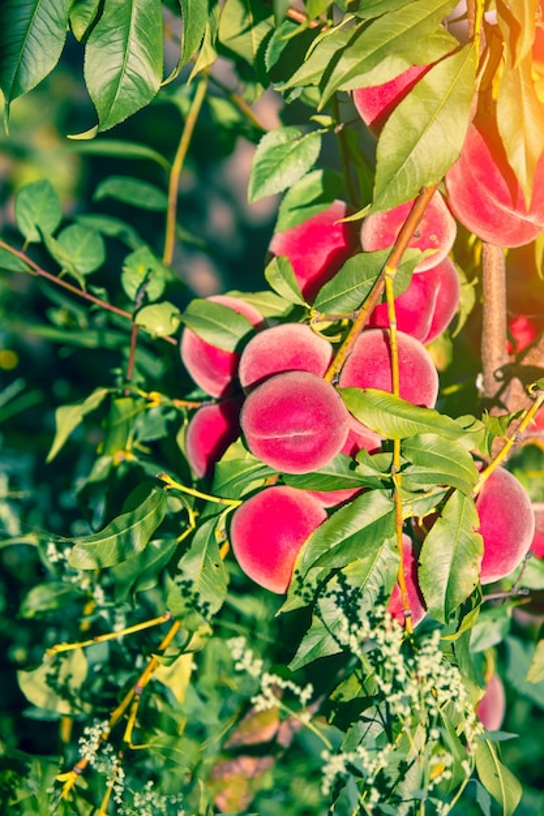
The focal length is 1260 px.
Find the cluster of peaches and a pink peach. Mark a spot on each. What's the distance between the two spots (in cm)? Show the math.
Cluster of peaches: pixel (303, 360), depth ≈ 81.1 cm
Pink peach: pixel (273, 533), depth ≈ 79.2 cm
Difference across the image ≈ 11.2 cm
Depth difference = 81.1 - 79.2 = 1.9 cm
Straight-line distance = sqrt(difference across the image^2 + depth difference^2) = sqrt(11.2^2 + 1.9^2) = 11.4 cm
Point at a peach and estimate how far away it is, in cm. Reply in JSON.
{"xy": [504, 524], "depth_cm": 80.0}
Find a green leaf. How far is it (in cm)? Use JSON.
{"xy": [425, 131], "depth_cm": 70.6}
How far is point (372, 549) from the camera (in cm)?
74.2
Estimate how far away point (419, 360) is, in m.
0.800
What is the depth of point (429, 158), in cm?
70.5
